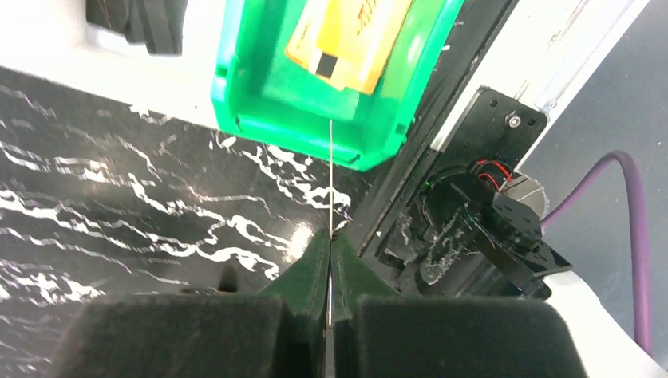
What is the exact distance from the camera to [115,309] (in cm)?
3.3

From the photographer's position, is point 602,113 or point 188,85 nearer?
point 188,85

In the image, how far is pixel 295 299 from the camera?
0.076 m

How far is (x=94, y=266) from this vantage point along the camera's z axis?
0.365m

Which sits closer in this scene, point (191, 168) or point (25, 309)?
point (191, 168)

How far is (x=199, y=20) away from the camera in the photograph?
0.816 ft

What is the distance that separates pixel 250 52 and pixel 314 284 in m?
0.205

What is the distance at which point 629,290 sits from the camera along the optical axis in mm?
404

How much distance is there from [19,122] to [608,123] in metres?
0.508

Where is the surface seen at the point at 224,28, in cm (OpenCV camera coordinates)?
(-6.0, -8.8, 18.9)

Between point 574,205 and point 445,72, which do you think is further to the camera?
point 574,205

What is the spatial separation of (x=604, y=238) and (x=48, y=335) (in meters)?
0.650

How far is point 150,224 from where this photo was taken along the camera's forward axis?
1.121 ft

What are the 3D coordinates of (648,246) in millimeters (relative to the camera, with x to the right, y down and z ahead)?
(343, 63, 371)

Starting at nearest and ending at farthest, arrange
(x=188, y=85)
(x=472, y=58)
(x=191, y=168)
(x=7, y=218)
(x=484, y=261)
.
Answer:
(x=484, y=261) < (x=188, y=85) < (x=472, y=58) < (x=191, y=168) < (x=7, y=218)

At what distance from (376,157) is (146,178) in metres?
0.216

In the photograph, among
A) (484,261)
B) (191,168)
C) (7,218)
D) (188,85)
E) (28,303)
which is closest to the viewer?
(484,261)

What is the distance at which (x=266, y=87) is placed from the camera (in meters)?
0.278

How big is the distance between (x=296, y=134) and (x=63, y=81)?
6.44 inches

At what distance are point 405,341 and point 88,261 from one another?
1.413 feet

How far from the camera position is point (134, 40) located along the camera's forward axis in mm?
252

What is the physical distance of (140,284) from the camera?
0.380 metres

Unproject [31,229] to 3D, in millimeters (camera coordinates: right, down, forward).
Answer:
(-301, 40, 341)
